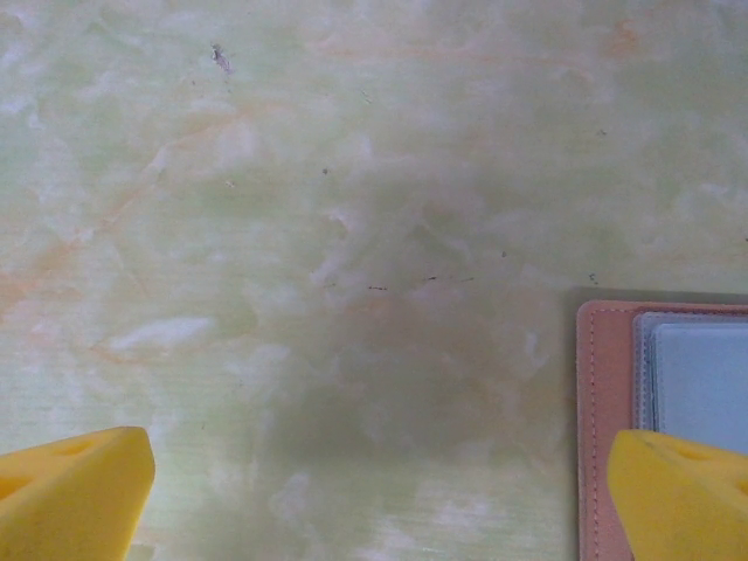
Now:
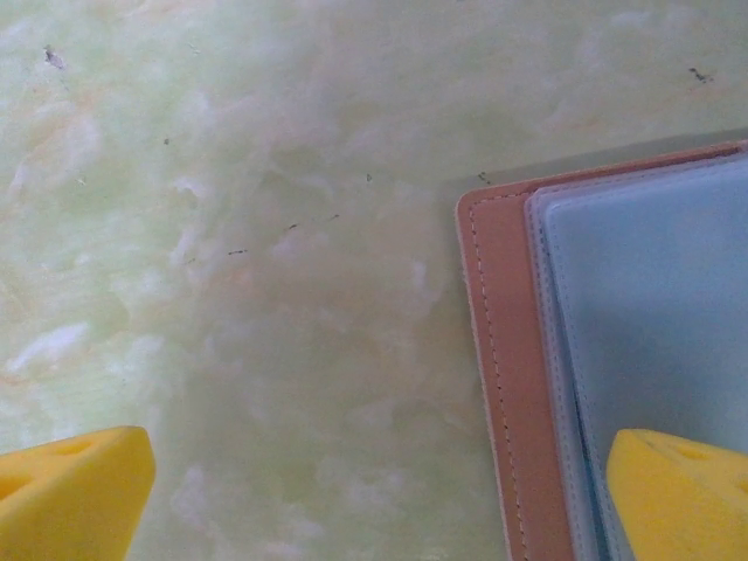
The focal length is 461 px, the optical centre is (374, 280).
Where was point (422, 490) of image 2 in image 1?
[503, 518]
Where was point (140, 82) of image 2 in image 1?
[308, 109]
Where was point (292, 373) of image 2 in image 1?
[409, 403]
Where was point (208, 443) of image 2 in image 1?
[318, 453]
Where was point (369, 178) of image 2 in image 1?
[504, 254]
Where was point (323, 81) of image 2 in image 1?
[479, 163]
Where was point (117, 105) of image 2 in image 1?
[280, 123]
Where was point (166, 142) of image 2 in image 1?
[325, 171]
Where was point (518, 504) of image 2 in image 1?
[577, 538]
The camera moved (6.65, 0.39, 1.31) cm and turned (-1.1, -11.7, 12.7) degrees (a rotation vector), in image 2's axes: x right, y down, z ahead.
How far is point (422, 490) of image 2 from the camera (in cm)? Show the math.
Same point in image 1: (503, 518)
Lens distortion: small
With the camera's turn undone = (503, 518) rotated by (1.1, 11.7, -12.7) degrees = (664, 481)
Parallax in x = 664 − 422 = 242 px
Pixels from centre = 664 − 374 = 290 px
Depth = (focal length × move right − pixels from centre × move ahead) / parallax = (461 × 6.65 − 290 × 1.31) / 242 = (3065.65 − 379.9) / 242 = 2685.75 / 242 = 11.1 cm
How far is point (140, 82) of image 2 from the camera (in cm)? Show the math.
Same point in image 1: (308, 109)
Lens distortion: small
With the camera's turn undone = (308, 109) rotated by (1.1, 11.7, -12.7) degrees = (365, 110)
Parallax in x = 365 − 140 = 225 px
Pixels from centre = 365 − 374 = -9 px
Depth = (focal length × move right − pixels from centre × move ahead) / parallax = (461 × 6.65 − (-9) × 1.31) / 225 = (3065.65 − (-11.79)) / 225 = 3077.44 / 225 = 13.7 cm
